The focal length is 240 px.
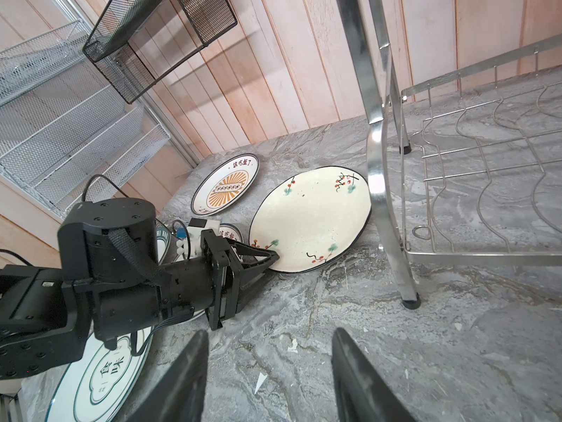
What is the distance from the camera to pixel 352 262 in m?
0.295

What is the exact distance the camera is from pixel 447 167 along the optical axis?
32.1cm

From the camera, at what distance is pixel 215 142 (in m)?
0.768

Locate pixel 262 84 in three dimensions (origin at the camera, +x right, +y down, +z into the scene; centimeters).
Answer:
(-4.6, -28.4, 56.0)

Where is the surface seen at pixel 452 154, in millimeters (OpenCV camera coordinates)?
(231, -72, 330)

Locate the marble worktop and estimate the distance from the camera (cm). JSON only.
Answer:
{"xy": [423, 347], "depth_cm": 21.2}

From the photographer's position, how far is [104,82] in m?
0.632

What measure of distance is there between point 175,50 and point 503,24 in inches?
25.28

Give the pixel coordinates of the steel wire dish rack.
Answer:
(379, 175)

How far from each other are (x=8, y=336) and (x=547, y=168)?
0.509 m

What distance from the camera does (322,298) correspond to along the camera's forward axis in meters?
0.282

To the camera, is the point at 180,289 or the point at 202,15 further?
the point at 202,15

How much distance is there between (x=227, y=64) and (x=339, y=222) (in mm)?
467

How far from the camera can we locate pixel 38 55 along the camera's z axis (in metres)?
0.462

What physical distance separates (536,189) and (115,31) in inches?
27.30

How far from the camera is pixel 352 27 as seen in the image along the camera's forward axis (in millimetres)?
152

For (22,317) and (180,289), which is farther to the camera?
(180,289)

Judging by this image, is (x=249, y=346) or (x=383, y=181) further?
(x=249, y=346)

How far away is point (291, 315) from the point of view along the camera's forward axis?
28.6 centimetres
